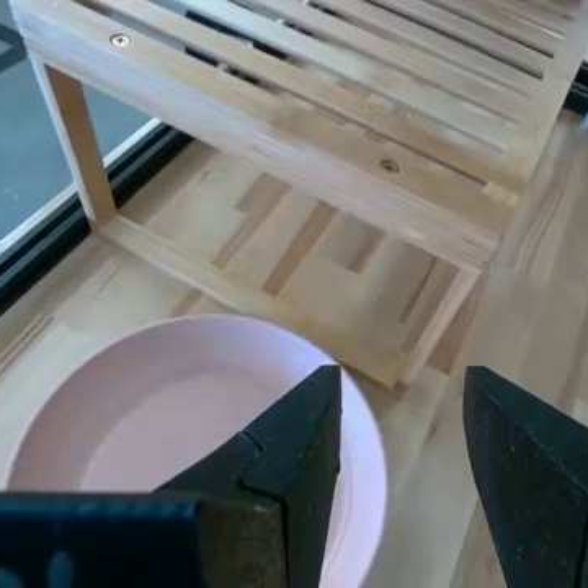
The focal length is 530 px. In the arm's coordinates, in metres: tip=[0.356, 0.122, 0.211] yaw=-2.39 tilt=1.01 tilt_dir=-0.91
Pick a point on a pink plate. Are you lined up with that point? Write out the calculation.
Pink plate: pixel (170, 391)
Going straight down, the gripper lands at: (319, 581)
Offset right in the picture ≈ -0.099 m
Offset up in the picture ≈ 0.102 m
Picture right, in the arm's axes = (cos(yaw), sin(yaw)) = (cos(-2.39), sin(-2.39)) = (-0.731, -0.683)
Picture up, in the arm's axes = (-sin(yaw), cos(yaw)) = (0.683, -0.731)
Move = offset right · picture right + offset up · picture up = -0.099 · (-0.731, -0.683) + 0.102 · (0.683, -0.731) = (0.142, -0.007) m
Target = tip + move = (0.356, 0.122) + (0.142, -0.007) = (0.498, 0.115) m
Distance to move = √(0.142² + (-0.007)²) = 0.142 m
Lined up (within 0.02 m)? 0.142 ≥ 0.02, so no
